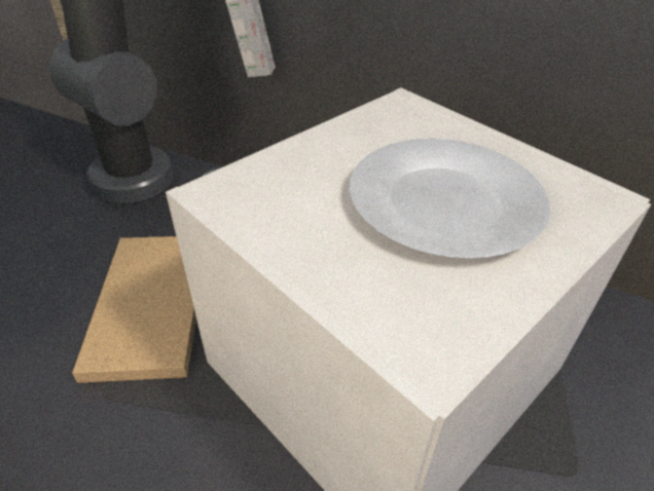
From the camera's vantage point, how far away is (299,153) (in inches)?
20.36

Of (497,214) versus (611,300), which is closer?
(497,214)

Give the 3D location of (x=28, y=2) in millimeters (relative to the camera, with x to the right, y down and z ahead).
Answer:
(-861, -702, 1505)

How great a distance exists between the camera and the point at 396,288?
38.1 centimetres

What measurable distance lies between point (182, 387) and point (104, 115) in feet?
1.369

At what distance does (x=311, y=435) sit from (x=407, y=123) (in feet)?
1.119

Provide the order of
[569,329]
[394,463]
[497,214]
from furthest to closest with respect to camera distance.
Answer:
[569,329] > [497,214] > [394,463]

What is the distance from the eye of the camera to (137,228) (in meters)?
0.829

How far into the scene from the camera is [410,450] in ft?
1.124

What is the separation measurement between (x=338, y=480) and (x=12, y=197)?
29.22 inches

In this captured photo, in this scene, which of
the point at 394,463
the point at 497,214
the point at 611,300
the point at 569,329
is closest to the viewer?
the point at 394,463

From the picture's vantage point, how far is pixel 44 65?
1.610 m

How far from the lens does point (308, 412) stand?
0.456 m

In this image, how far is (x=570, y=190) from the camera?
1.565 ft

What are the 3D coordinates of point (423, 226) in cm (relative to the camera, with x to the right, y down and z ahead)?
(8.2, -1.6, 42.9)

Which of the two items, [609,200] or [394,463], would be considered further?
[609,200]

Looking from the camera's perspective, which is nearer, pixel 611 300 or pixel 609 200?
pixel 609 200

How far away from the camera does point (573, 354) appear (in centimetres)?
65.6

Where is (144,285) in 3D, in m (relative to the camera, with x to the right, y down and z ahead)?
(-0.249, 0.055, 0.706)

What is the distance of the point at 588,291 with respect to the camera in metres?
0.463

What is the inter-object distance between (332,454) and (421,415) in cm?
18.0

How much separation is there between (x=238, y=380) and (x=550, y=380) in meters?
0.377

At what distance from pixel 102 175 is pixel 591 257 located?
764 millimetres
